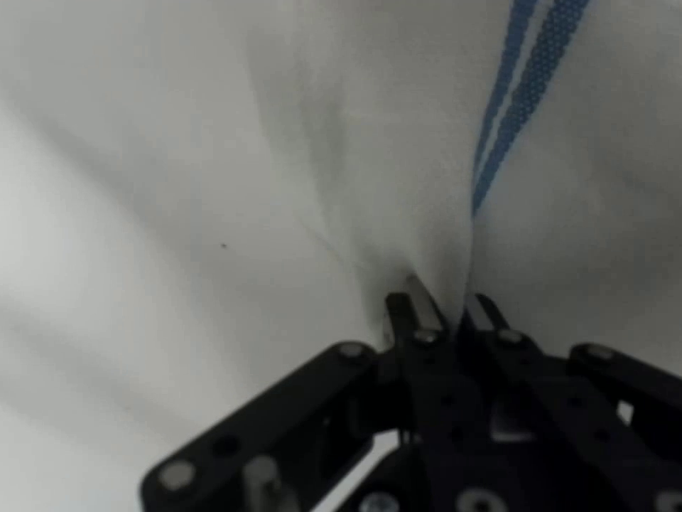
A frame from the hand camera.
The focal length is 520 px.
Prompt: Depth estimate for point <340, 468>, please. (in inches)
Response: About 4.6 in from the camera.

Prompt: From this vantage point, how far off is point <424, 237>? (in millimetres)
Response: It's about 155 mm away.

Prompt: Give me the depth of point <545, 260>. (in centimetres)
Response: Depth: 16.8 cm.

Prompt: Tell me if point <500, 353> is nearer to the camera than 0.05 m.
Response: Nope.

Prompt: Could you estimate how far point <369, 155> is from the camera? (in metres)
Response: I'd estimate 0.154 m.

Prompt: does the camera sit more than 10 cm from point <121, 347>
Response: Yep.

